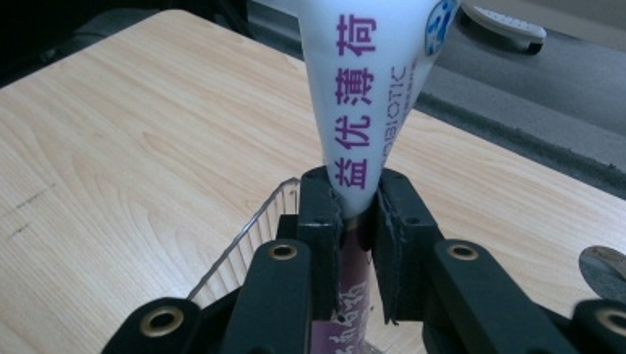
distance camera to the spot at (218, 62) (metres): 0.40
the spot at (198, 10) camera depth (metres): 1.34
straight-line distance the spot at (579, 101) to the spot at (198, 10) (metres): 1.54
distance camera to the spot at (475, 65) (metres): 1.49
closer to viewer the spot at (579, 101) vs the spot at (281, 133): spot at (281, 133)
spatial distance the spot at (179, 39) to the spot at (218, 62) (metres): 0.07
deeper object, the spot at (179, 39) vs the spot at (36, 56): spot at (36, 56)
